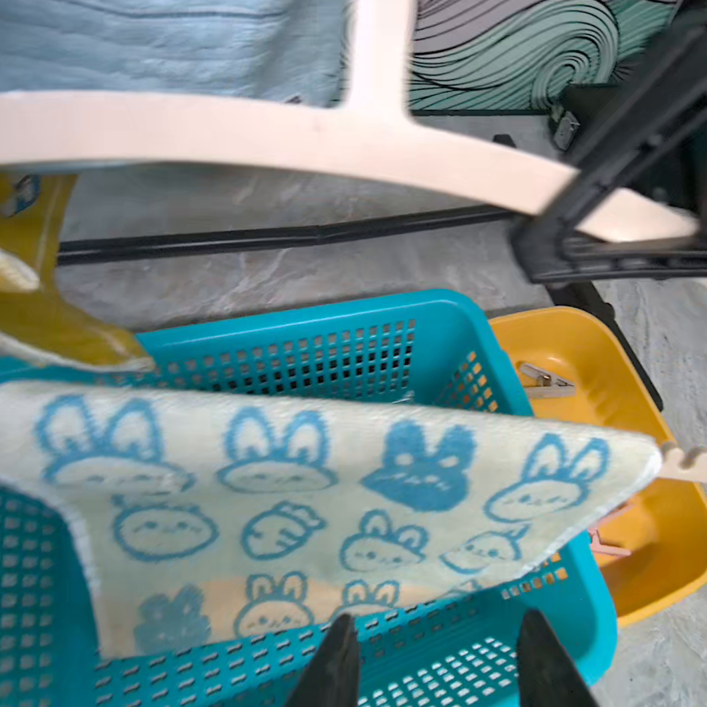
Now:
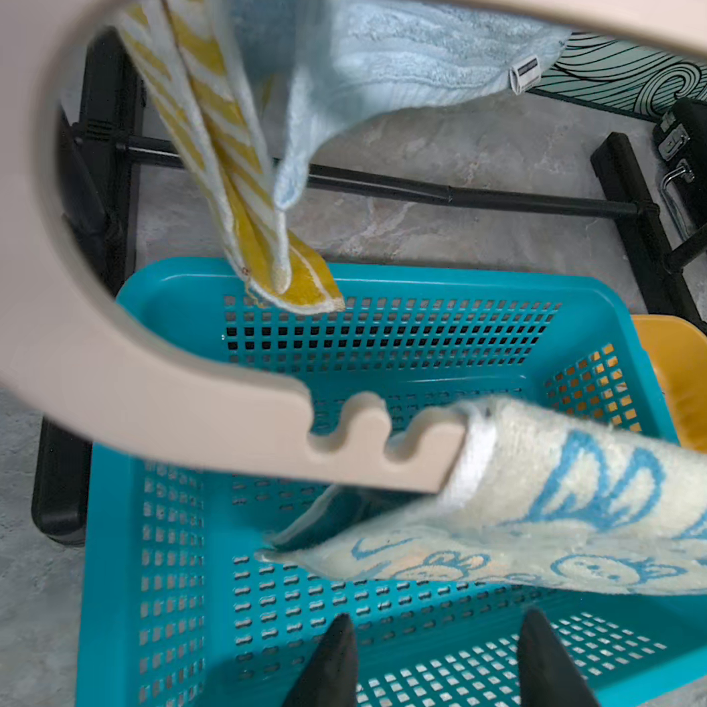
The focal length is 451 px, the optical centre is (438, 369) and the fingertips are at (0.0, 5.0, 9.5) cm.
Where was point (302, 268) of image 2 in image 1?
[99, 338]
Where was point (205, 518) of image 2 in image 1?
[52, 617]
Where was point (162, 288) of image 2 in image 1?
out of view
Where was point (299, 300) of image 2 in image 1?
[96, 362]
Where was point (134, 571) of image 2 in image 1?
out of view
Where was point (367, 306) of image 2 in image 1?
[225, 362]
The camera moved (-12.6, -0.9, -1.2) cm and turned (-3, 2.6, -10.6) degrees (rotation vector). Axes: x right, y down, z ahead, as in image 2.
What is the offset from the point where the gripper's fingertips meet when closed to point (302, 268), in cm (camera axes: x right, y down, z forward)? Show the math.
Match in image 1: (99, 338)
Lens distortion: small
With the camera's turn undone = (99, 338) rotated by (3, -2.6, 10.6) degrees = (77, 246)
Parallax in x = 77 - 302 = -225 px
Pixels from centre = 77 - 438 = -361 px
Depth = (focal length × move right - pixels from centre × move ahead) / parallax = (451 × (-12.6) - (-361) × (-1.2)) / (-225) = (-5682.6 - 433.2) / (-225) = -6115.8 / (-225) = 27.2 cm
Right of the camera ≈ -8.2 cm
Down from the camera ≈ -5.7 cm
Offset = (right, down, depth) - fingertips = (-8.2, -5.7, 27.2) - (0.0, 5.0, 9.5) = (-8.2, -10.7, 17.7) cm
Is that point where the fingertips would close? no
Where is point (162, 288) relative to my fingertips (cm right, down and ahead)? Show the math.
Match in image 1: out of view, so can't triangulate
Estimated depth ≈ 24.6 cm
Right of the camera ≈ -15.1 cm
Down from the camera ≈ -4.1 cm
Offset = (right, down, depth) - fingertips = (-15.1, -4.1, 24.6) - (0.0, 5.0, 9.5) = (-15.1, -9.1, 15.1) cm
Is that point where the fingertips would close? no
